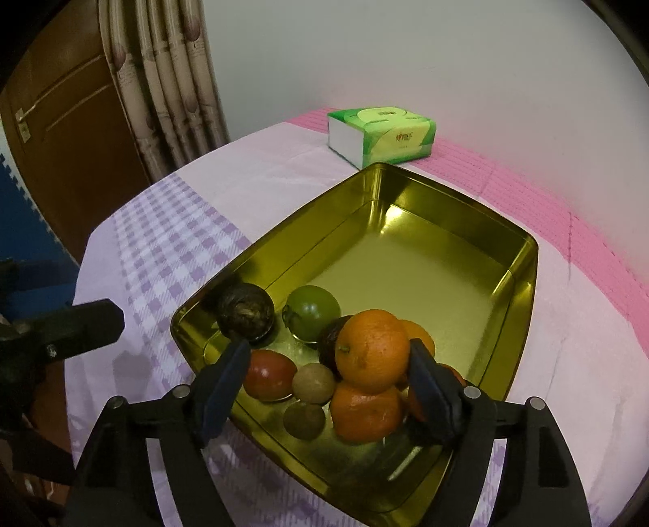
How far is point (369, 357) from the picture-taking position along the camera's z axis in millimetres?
100

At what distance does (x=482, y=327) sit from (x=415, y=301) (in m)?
0.062

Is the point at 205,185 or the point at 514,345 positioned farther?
the point at 205,185

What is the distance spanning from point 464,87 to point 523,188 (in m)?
0.196

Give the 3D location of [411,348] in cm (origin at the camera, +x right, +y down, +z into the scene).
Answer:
(3.8, 3.3, 10.2)

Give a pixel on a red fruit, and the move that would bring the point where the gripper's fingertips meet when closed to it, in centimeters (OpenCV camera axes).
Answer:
(269, 374), offset (-3.2, 2.0, 0.1)

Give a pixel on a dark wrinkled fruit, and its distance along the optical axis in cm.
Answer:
(246, 316), 15.0 cm

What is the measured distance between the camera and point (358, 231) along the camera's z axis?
0.235 meters

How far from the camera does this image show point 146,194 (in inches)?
12.83

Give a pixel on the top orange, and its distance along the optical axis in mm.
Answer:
(372, 350), 101 mm

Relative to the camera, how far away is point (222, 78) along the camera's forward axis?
729 millimetres

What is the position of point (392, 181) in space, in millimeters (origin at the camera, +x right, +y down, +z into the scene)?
(68, -93, 234)

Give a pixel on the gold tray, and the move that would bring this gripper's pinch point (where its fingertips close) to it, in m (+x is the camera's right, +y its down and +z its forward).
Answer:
(523, 260), offset (0.175, -0.048, 0.042)

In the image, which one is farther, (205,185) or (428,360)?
(205,185)

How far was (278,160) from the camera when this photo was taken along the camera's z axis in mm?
339

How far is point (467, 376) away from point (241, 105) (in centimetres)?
103.7

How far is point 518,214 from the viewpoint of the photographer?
0.251m

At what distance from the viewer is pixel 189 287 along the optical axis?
0.204m

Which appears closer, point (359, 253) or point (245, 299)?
point (245, 299)

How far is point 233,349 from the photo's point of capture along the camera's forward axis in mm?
98

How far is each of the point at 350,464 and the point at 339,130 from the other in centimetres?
36.7
